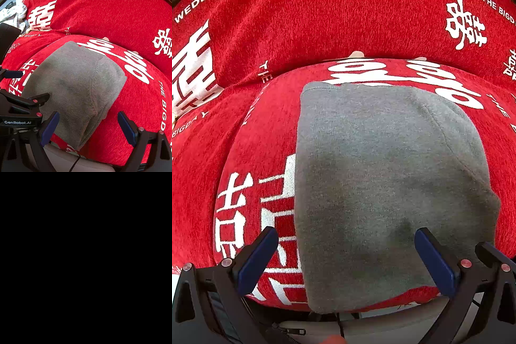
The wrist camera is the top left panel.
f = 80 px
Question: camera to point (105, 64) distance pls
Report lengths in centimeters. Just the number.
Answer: 21.1

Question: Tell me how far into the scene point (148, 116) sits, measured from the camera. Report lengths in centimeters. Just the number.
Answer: 17.6

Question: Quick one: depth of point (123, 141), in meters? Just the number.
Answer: 0.149

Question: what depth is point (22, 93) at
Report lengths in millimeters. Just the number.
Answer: 162

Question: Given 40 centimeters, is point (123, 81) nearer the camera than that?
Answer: yep

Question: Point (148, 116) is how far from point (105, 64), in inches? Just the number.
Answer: 7.9

